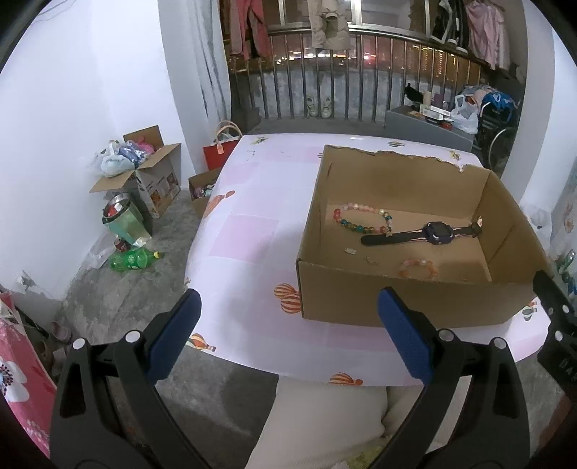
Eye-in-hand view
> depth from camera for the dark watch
~0.306m.
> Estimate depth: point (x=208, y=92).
~1.105m.
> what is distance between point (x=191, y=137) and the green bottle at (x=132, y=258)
~0.752m.
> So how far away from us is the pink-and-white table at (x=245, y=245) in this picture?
~0.338m.
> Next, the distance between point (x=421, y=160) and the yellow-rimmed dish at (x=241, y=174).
This image doesn't seem to have a yellow-rimmed dish in it.
